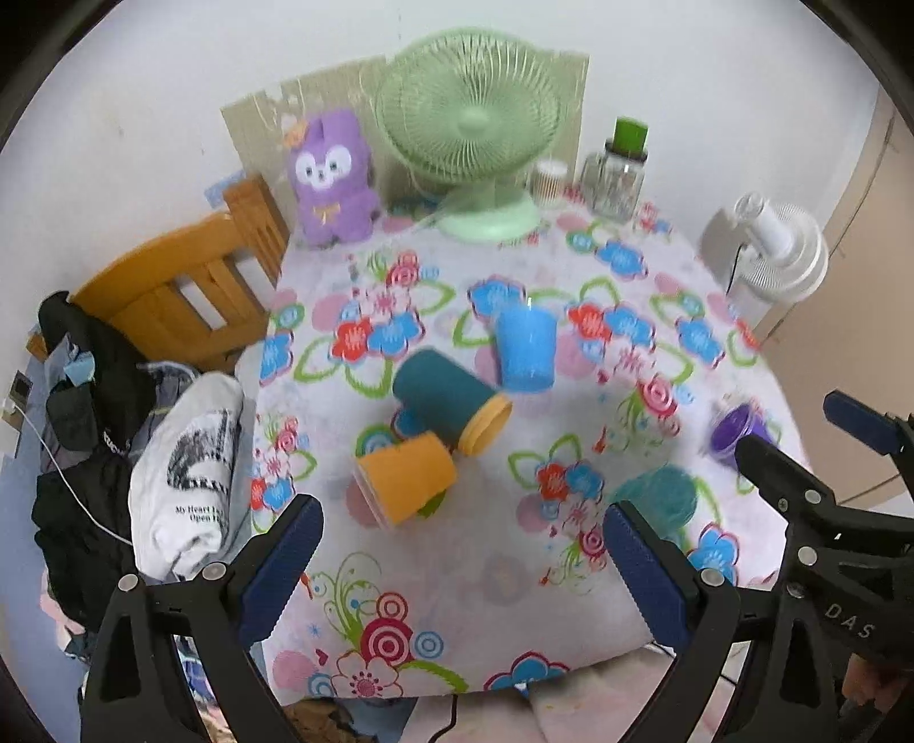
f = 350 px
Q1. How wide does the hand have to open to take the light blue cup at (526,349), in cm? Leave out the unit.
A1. 6.3

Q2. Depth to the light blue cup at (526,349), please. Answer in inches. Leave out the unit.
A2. 13.3

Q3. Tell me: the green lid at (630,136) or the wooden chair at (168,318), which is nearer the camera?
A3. green lid

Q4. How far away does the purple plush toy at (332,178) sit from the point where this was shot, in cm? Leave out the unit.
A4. 42.1

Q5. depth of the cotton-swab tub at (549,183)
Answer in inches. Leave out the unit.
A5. 20.0

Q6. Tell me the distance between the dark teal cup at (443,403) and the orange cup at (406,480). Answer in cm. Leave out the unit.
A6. 7.9

